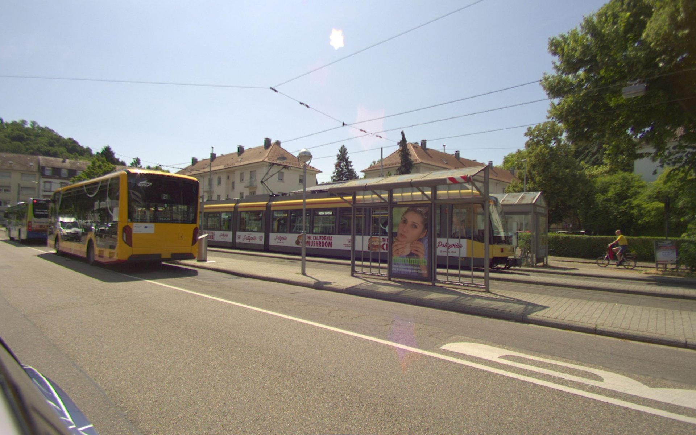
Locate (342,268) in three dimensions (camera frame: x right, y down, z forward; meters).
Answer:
(0.00, 2.01, 14.32)

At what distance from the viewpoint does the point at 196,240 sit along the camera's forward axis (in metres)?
12.8

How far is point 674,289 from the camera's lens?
10007 mm

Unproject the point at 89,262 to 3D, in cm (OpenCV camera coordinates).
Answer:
(-933, 167, 1333)

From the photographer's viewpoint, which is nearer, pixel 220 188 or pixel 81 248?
pixel 81 248

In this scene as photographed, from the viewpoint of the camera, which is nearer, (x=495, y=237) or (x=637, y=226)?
(x=495, y=237)

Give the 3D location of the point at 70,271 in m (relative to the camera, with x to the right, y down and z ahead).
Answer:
(-9.06, 1.80, 12.05)

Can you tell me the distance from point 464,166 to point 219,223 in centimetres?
4779

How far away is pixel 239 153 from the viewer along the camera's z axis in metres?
60.8

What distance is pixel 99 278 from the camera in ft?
35.1

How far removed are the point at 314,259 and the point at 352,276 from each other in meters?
6.93

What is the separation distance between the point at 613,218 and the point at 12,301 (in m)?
43.5

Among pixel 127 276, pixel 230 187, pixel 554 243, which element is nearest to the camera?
pixel 127 276

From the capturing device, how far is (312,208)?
60.0 ft

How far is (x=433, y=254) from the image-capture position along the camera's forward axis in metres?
8.70

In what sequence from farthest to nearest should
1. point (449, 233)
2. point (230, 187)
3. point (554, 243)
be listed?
1. point (230, 187)
2. point (554, 243)
3. point (449, 233)

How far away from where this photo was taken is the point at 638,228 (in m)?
34.3

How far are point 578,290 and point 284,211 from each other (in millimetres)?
14084

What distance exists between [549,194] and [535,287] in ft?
117

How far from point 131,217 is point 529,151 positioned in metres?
42.2

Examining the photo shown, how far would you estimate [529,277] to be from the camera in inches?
491

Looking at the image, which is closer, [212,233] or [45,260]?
[45,260]

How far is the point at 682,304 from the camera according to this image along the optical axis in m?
7.65
